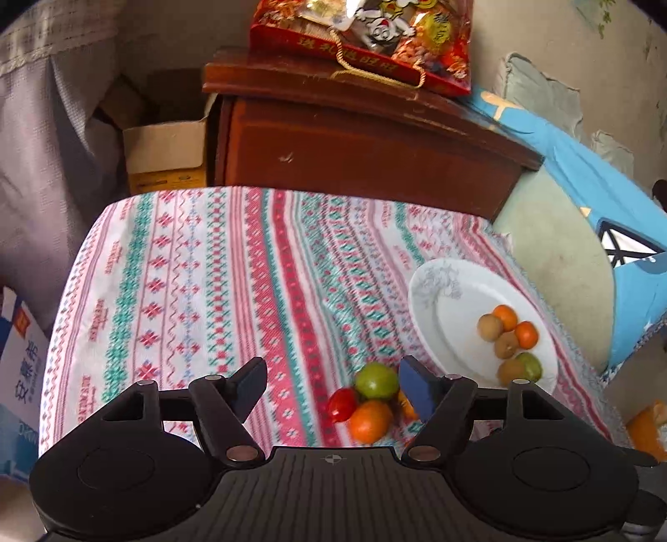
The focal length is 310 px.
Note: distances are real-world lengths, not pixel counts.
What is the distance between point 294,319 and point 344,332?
0.044 meters

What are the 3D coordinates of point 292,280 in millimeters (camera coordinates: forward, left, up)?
(287, 40, 6)

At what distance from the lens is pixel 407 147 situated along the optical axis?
34.1 cm

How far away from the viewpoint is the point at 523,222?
0.451 metres

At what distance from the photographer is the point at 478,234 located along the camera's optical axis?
0.459 m

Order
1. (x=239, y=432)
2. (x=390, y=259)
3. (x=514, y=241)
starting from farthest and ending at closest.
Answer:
1. (x=514, y=241)
2. (x=390, y=259)
3. (x=239, y=432)

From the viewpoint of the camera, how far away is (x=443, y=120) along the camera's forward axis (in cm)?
30.9

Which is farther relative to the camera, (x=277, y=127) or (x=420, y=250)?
(x=420, y=250)

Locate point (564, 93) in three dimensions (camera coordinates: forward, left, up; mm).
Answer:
(621, -710, 601)

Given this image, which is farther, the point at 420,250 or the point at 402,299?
the point at 420,250

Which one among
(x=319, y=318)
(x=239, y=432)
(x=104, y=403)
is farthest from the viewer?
(x=319, y=318)

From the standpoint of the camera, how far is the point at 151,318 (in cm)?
21.7

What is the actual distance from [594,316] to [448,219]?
0.271 metres

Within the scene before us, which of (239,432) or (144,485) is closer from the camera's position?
(144,485)

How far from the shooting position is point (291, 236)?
0.327 metres

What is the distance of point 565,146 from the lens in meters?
0.352

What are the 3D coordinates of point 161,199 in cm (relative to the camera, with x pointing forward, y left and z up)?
(29.1, 19.0, 9.6)

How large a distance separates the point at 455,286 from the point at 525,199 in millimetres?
255

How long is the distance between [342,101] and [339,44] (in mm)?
222

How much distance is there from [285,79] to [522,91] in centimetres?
60.4

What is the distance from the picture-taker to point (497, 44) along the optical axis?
514mm

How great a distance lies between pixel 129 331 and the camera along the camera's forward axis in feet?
0.665

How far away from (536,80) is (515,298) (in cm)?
60.7
